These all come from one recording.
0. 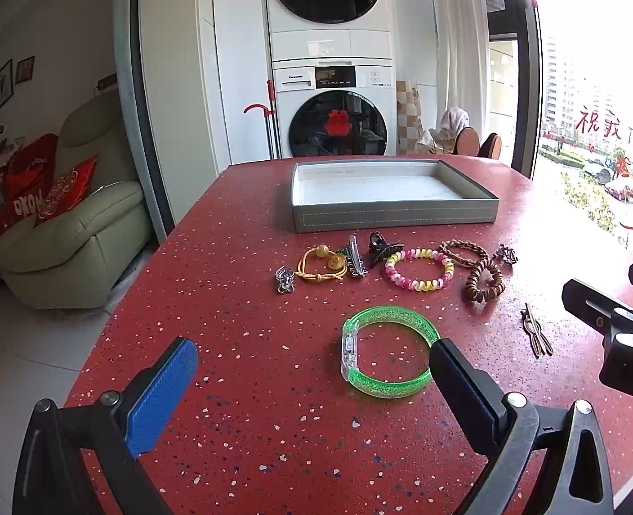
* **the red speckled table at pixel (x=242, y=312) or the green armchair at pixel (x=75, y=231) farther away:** green armchair
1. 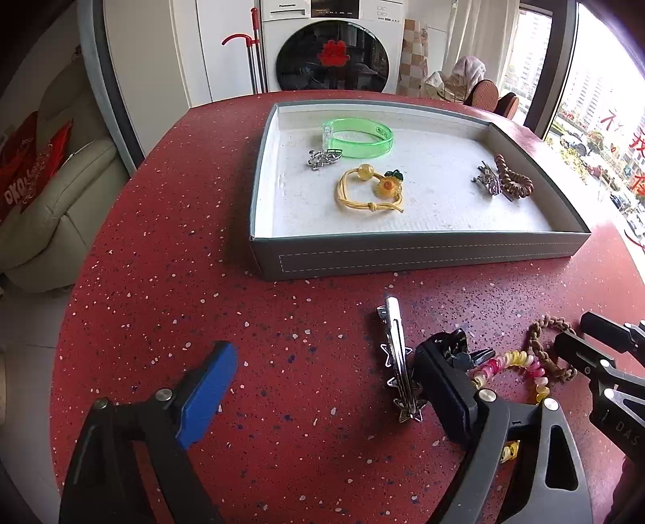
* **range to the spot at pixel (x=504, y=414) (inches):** 2
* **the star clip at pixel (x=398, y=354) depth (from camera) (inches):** 4
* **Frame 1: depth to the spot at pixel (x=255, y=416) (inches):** 4
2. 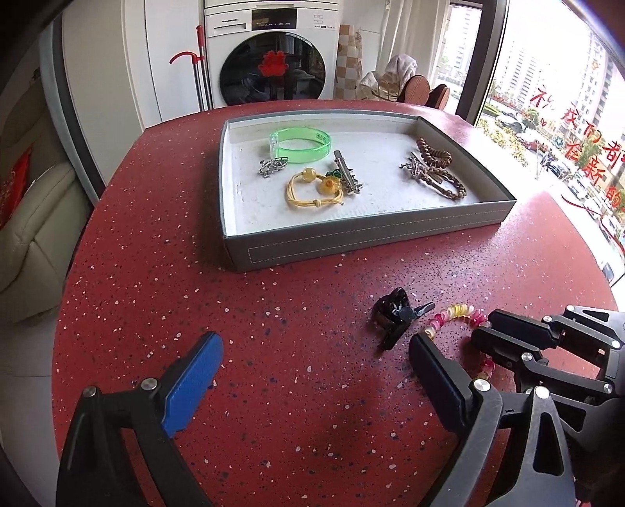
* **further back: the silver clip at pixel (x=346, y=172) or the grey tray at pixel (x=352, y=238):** silver clip
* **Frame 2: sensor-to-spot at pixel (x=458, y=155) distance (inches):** 10
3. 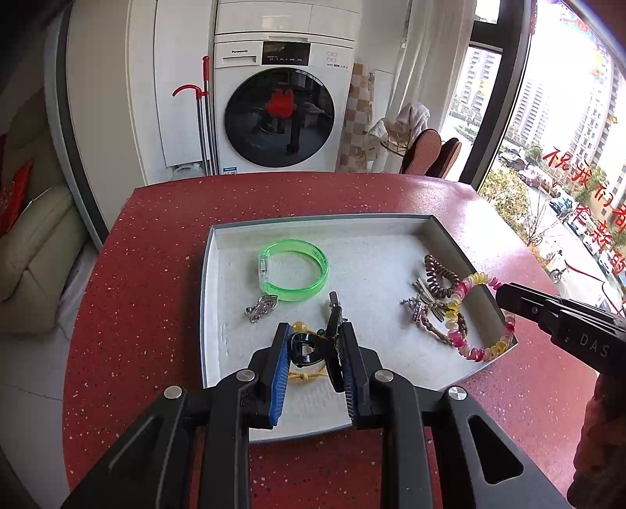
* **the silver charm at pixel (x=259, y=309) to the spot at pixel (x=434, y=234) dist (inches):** 10
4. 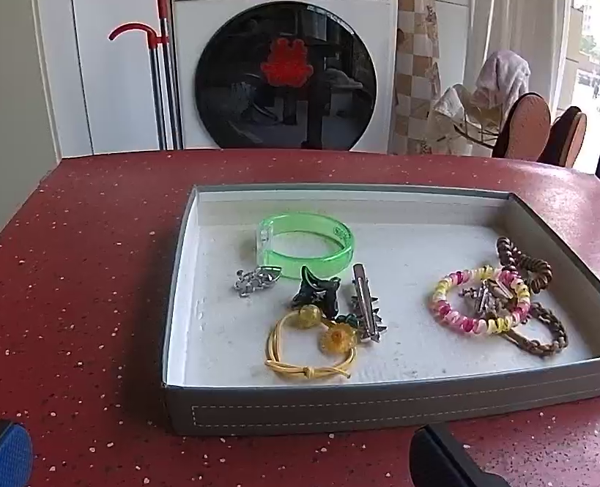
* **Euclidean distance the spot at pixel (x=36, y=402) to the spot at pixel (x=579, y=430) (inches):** 12
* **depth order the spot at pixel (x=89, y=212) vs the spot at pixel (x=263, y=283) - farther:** spot at pixel (x=89, y=212)
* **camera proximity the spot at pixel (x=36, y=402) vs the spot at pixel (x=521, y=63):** spot at pixel (x=36, y=402)
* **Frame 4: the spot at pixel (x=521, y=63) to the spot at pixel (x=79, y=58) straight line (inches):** 45
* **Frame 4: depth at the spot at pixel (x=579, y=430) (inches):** 8
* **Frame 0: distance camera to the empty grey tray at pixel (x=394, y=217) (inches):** 13
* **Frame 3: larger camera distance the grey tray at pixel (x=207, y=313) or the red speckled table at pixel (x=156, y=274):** red speckled table
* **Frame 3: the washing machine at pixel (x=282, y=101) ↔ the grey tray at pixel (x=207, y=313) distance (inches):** 40
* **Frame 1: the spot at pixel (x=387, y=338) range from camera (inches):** 5
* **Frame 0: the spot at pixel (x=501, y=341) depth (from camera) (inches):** 7
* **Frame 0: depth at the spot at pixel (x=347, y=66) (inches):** 43
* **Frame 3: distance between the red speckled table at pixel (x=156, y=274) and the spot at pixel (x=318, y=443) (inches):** 10
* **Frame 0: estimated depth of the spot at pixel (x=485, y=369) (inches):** 6
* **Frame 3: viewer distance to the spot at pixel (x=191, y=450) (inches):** 2
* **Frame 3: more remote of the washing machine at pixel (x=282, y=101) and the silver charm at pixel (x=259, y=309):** washing machine
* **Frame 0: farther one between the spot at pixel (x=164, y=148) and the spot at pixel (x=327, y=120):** spot at pixel (x=327, y=120)
